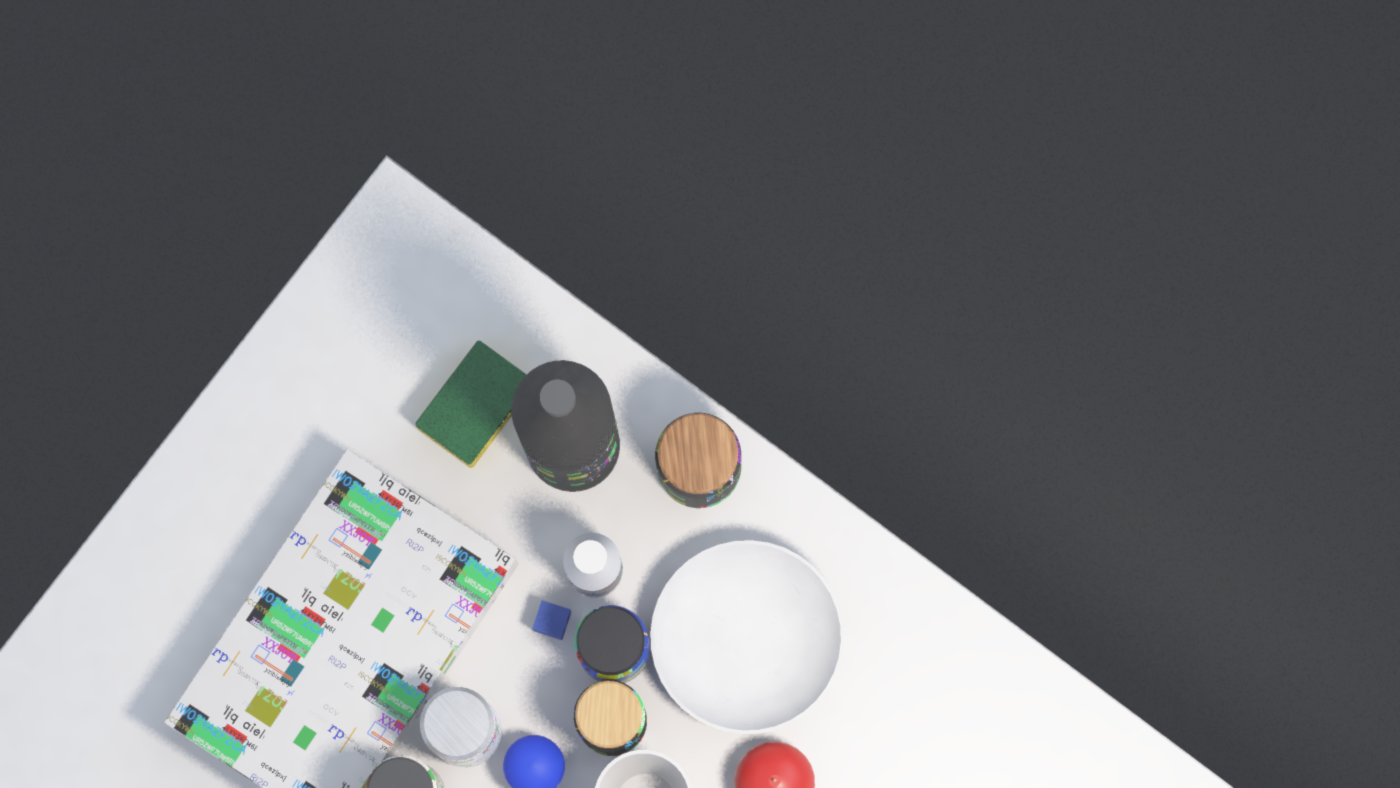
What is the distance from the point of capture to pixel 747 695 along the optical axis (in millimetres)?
3592

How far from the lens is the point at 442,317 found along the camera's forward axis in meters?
3.65

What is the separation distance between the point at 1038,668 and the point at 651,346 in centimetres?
94.7

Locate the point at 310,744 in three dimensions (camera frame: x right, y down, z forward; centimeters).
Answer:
(-35.4, 31.8, 354.5)

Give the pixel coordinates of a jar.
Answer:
[698, 460]

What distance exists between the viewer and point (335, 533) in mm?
3572

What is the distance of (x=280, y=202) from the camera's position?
4446 mm

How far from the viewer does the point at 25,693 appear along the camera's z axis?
141.99 inches

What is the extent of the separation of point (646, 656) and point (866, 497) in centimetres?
88.3

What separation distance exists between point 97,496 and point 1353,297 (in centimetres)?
143.6

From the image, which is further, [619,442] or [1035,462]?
[1035,462]

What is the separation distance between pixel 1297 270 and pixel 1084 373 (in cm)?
27.0

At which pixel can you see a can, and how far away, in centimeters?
(460, 727), 347.6 centimeters

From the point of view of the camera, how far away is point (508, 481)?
11.911 feet

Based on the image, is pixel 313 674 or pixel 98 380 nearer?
pixel 313 674

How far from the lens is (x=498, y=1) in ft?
14.69

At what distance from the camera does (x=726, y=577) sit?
3602mm

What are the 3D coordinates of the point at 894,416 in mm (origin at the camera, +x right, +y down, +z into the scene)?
(219, 25, 4403)
